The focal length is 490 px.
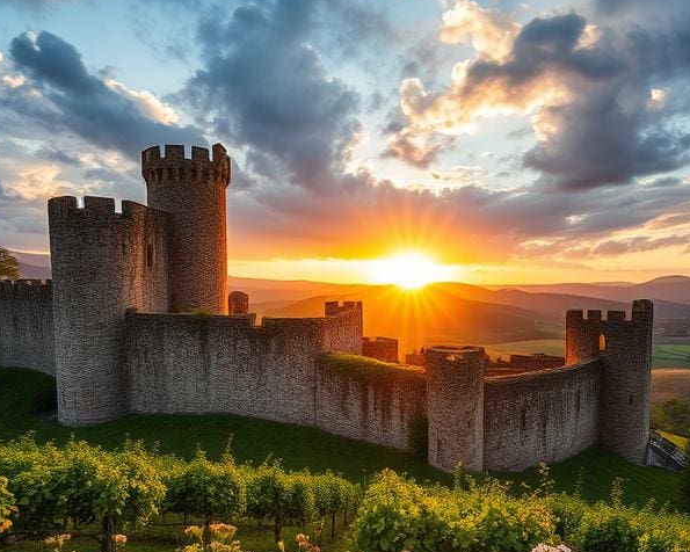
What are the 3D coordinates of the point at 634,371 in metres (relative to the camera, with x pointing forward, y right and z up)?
(26.87, 17.60, -5.88)

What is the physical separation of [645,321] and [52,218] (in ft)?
106

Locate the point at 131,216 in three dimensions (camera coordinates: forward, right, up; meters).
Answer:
(27.81, -10.96, 2.98)

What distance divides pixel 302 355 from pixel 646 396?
20710 millimetres

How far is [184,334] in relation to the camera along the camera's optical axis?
2670cm

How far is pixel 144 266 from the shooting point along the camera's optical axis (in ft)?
96.0

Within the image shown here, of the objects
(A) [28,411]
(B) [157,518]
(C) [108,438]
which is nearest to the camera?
(B) [157,518]

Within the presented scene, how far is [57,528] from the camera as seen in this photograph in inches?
396

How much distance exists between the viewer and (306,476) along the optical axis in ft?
48.9

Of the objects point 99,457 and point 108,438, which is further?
point 108,438

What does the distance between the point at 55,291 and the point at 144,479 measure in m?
19.4

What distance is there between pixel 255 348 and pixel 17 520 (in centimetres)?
1654

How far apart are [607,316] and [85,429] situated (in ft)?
97.1

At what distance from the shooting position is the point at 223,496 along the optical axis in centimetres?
1245

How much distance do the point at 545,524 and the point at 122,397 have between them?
2625cm

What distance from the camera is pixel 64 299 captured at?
2638 centimetres

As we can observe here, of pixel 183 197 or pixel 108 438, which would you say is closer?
pixel 108 438

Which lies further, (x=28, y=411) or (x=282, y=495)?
(x=28, y=411)

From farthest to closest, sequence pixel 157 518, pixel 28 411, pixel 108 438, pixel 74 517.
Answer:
pixel 28 411, pixel 108 438, pixel 157 518, pixel 74 517

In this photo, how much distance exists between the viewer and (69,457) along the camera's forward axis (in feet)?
34.6

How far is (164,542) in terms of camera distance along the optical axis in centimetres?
1390

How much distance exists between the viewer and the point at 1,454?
35.2 ft

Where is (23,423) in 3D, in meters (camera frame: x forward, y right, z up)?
(28.29, -16.77, -8.07)
